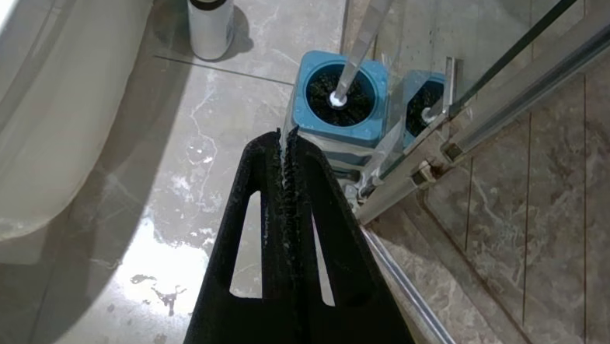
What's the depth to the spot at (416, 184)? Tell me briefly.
Looks like 47.4 centimeters.
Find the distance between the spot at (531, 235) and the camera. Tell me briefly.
Approximately 73.8 centimeters.
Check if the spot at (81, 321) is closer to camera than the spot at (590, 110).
yes
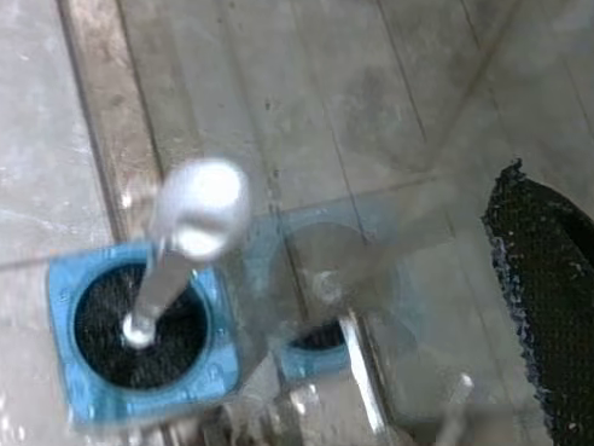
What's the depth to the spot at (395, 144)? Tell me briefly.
Looks like 72.0 centimeters.
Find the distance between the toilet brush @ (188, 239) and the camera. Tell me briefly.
Approximately 19.7 centimeters.
